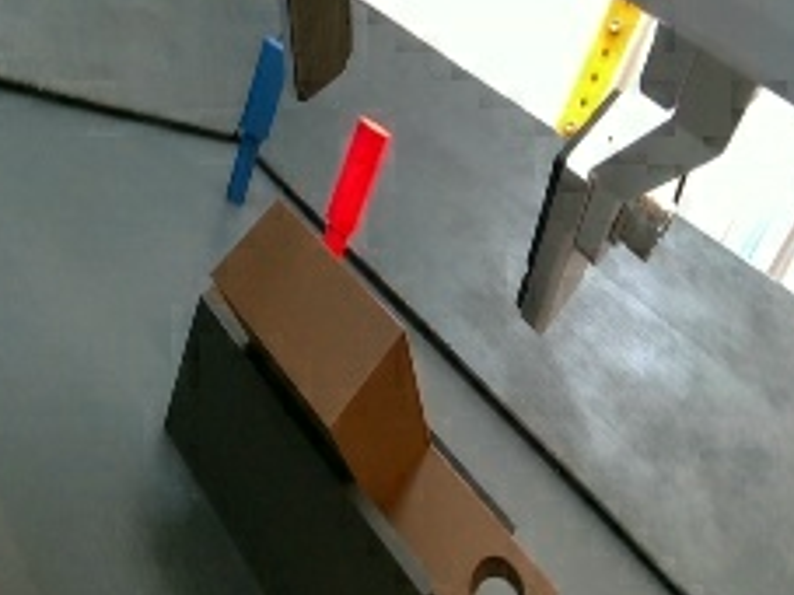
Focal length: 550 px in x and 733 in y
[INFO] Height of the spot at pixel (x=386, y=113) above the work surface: 8.5 cm
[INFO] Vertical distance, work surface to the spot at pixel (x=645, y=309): 9.0 cm
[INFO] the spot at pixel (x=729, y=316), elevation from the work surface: 11.5 cm
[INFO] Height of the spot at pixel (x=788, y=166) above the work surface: 21.3 cm
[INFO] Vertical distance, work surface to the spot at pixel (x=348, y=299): 9.0 cm
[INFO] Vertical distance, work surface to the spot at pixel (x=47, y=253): 0.0 cm
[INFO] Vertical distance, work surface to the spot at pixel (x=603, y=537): 0.0 cm
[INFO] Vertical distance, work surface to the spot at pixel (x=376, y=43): 12.2 cm
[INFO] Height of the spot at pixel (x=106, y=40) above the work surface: 3.9 cm
